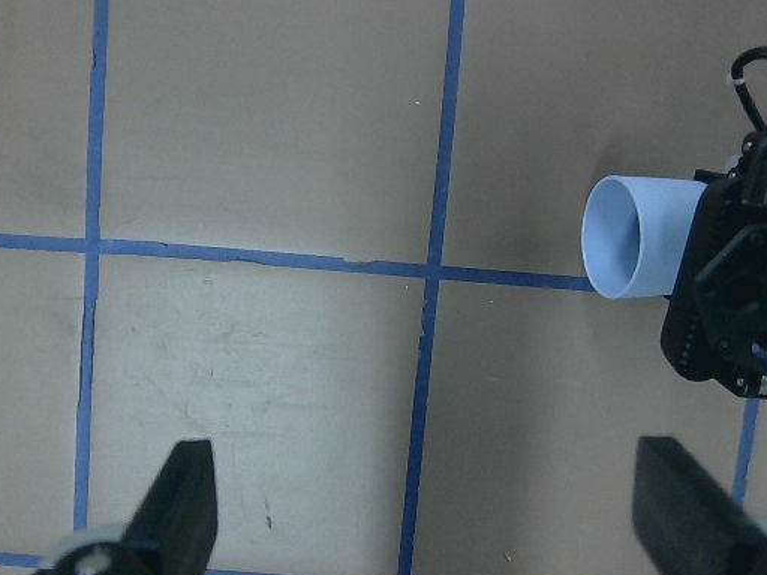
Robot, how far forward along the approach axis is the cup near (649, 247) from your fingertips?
approximately 26.3 cm
